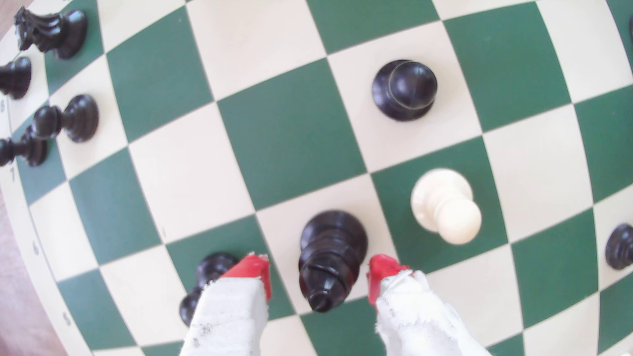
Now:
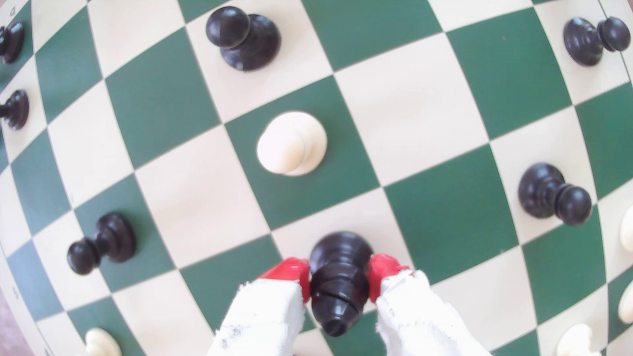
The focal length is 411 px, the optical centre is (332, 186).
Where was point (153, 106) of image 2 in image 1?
[286, 144]
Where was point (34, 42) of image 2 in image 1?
[103, 39]
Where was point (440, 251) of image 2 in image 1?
[545, 297]
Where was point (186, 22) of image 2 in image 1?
[329, 52]
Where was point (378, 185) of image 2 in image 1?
[509, 241]
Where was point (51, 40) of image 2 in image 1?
[131, 40]
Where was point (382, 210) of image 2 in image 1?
[508, 263]
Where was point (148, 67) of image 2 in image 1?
[280, 97]
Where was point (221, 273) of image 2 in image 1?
[348, 318]
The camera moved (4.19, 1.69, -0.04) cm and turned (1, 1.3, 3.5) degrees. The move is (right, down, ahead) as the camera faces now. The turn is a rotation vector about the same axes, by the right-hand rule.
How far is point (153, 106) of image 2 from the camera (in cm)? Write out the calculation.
Same point in image 1: (286, 144)
Lens distortion: too large to triangulate
Depth by eye ≈ 12.1 cm
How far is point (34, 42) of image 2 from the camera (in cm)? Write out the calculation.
Same point in image 1: (103, 39)
Lens distortion: too large to triangulate
Depth by eye ≈ 11.8 cm
